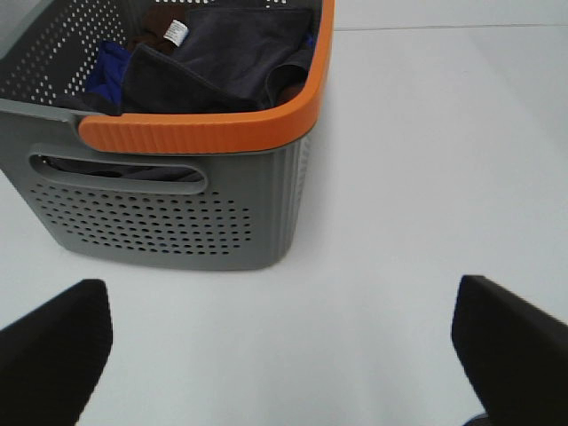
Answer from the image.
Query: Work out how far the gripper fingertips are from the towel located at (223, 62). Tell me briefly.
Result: The distance separating the towel located at (223, 62) from the fingertips is 441 mm.
